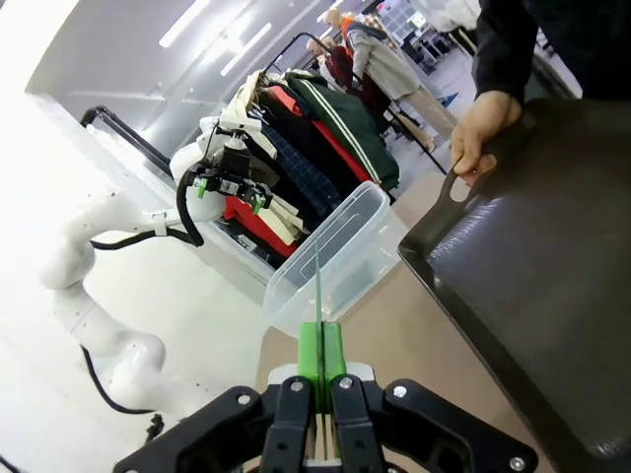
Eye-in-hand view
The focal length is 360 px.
Along the camera's viewing axis, point [392, 114] is 336 cm out.
Measured from the camera, the farther of point [218, 236] and point [139, 232] is point [218, 236].
Point [159, 128] lies at roughly 418 cm from the camera.
The distance between the lens and point [218, 378] is 198 cm.
Along the camera's viewing axis, point [336, 24] is 263 cm out.
From the lens, point [482, 312] is about 31 cm away.
From point [218, 378] to point [392, 114] it is 286 cm.
